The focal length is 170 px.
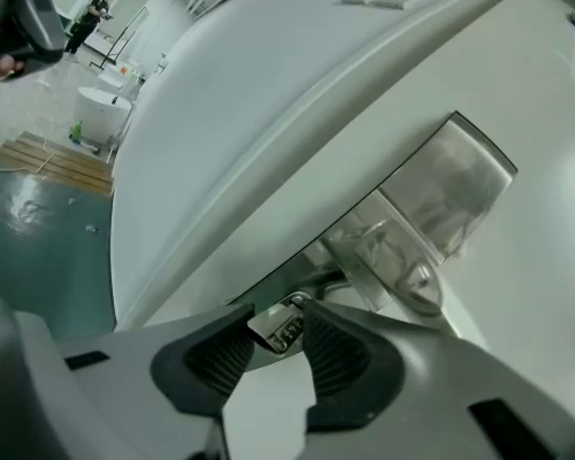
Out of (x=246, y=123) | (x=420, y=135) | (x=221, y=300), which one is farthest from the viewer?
(x=246, y=123)

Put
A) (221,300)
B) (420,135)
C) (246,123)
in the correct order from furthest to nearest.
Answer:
1. (246,123)
2. (221,300)
3. (420,135)

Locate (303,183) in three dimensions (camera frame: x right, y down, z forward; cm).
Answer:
(1.3, -3.9, 14.4)

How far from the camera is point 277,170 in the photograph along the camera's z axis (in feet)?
0.65

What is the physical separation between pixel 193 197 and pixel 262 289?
0.801 ft

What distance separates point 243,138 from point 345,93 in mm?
169

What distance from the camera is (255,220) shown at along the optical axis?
0.524 ft

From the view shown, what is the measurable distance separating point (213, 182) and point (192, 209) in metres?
0.07

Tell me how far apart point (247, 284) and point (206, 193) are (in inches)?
7.76

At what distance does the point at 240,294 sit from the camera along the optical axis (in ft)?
0.51

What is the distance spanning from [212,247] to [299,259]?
14.3 centimetres

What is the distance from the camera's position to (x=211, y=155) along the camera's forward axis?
0.30 meters

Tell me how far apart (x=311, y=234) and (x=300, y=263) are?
2.4cm

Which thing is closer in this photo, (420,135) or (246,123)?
(420,135)

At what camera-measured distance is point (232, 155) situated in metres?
0.26

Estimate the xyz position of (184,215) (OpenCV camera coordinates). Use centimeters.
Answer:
(-19.6, -2.6, 29.9)

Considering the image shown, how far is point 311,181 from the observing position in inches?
5.55

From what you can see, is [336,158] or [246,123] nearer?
[336,158]

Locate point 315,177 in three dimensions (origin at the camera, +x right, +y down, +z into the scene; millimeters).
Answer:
(24, -43, 139)

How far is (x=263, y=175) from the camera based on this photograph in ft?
0.67

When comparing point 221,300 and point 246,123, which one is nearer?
point 221,300

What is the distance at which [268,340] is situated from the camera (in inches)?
3.84

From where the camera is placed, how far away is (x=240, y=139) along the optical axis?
261mm
